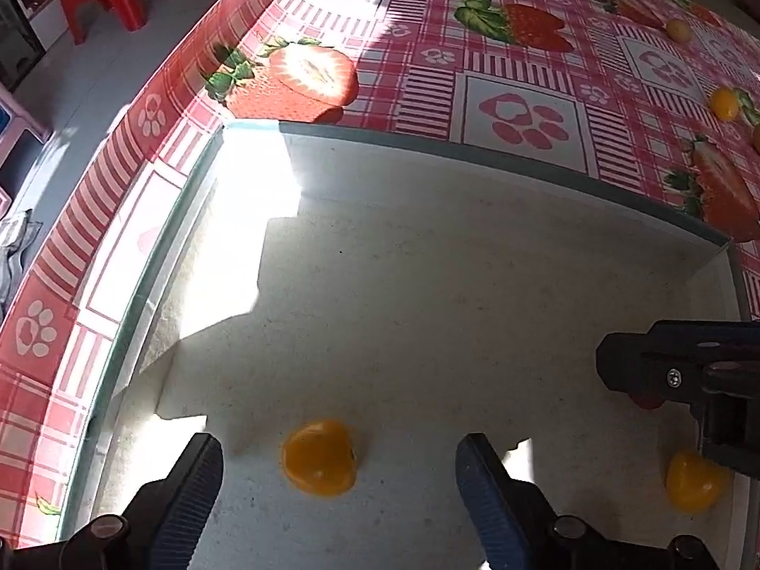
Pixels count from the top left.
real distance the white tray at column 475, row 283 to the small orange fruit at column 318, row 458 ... 83 millimeters.
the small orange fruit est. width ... 21 millimeters.
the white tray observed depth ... 151 millimeters.
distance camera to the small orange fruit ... 116 millimeters.
